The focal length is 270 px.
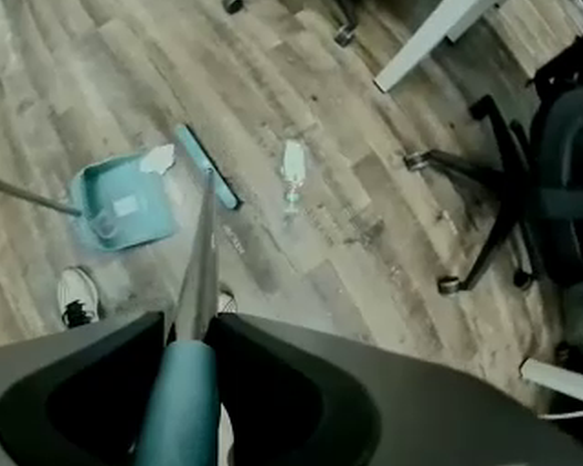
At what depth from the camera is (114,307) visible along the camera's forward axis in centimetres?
62.8

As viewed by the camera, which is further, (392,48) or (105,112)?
(392,48)

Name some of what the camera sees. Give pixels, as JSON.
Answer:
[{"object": "dark teal broom handle", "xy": [167, 457]}]

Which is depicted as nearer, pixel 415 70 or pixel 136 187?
pixel 136 187

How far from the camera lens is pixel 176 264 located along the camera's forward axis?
2.207 ft

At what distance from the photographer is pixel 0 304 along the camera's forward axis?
52.4 centimetres

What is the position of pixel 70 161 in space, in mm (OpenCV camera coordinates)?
(-608, -185, 582)

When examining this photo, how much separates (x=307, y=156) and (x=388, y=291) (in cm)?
44.5

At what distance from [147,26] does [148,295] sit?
2.759ft

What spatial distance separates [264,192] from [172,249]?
0.285 metres

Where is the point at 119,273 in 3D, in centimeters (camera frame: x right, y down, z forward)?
(-43.7, 12.3, 63.1)

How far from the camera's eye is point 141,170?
0.636 m

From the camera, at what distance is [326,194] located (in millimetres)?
782

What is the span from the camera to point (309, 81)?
77.9 centimetres

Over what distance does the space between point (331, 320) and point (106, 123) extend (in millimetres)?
842

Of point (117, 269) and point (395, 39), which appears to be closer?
point (117, 269)

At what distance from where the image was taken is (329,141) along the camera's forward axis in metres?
0.789

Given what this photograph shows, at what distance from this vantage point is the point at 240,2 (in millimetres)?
690
